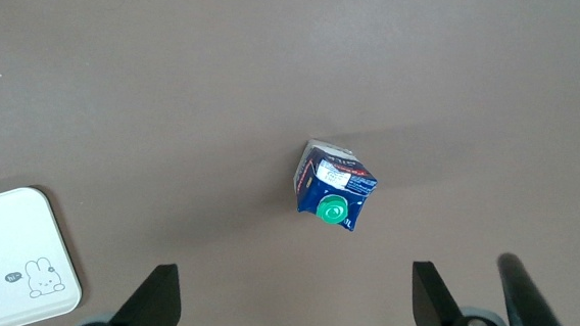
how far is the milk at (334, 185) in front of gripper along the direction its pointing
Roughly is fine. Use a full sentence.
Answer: Looking down the gripper's axis, the fingertips are behind the milk at (334, 185) by 26 cm.
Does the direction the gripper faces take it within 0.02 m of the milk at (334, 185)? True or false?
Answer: False.
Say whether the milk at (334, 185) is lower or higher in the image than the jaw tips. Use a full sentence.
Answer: The milk at (334, 185) is higher in the image.
